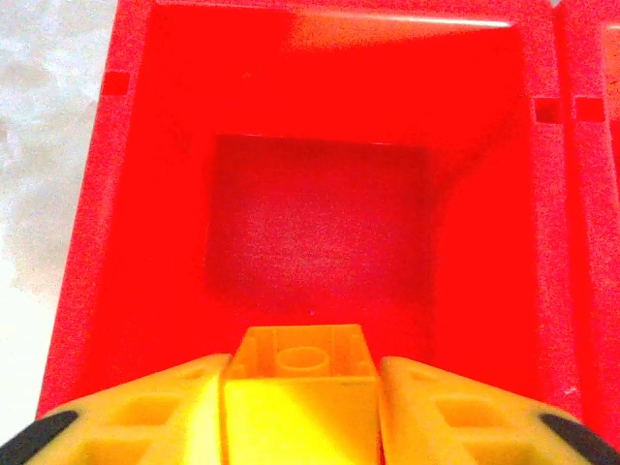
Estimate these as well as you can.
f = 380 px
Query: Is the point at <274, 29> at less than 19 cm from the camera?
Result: Yes
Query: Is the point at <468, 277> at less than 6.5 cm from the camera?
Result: No
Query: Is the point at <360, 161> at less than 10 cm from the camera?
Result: No
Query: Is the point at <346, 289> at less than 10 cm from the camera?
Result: No
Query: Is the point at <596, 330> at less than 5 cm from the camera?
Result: No
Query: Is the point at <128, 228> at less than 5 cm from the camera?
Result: No
